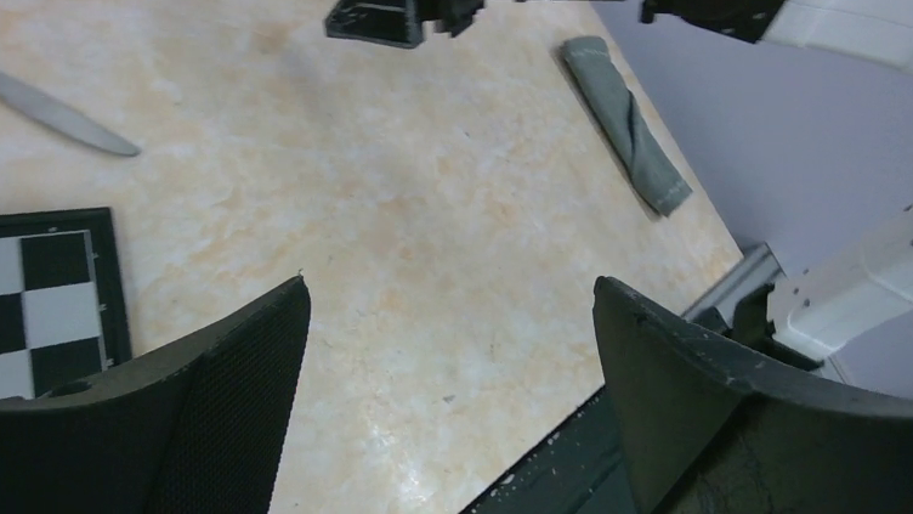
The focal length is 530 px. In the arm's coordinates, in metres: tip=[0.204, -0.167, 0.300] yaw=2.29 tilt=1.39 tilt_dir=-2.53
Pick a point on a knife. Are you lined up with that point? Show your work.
Knife: at (20, 95)
Spot straight below the gripper: (258, 416)
Offset right in the image ≈ -0.202 m
Offset up in the image ≈ 0.201 m
Image right, in the arm's axes = (cos(yaw), sin(yaw)) = (cos(2.29), sin(2.29)) = (-0.659, 0.752)
Image up, in the arm's axes = (-sin(yaw), cos(yaw)) = (-0.752, -0.659)
Move = offset right · image right + offset up · image up = -0.202 · (-0.659, 0.752) + 0.201 · (-0.752, -0.659) = (-0.018, -0.284) m
Target = tip + move = (0.204, -0.167) + (-0.018, -0.284) = (0.186, -0.451) m
Length of the move = √((-0.018)² + (-0.284)²) = 0.285 m
Lined up (within 0.02 m)? 0.285 ≥ 0.02, so no
